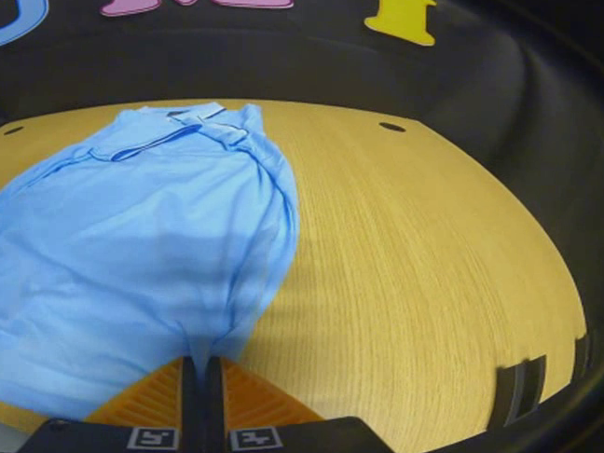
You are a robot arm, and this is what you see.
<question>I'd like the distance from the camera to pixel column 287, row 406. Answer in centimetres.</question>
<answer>around 8.8cm</answer>
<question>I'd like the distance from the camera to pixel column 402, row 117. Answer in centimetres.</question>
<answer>around 68.2cm</answer>
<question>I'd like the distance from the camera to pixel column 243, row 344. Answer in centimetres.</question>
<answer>around 15.6cm</answer>
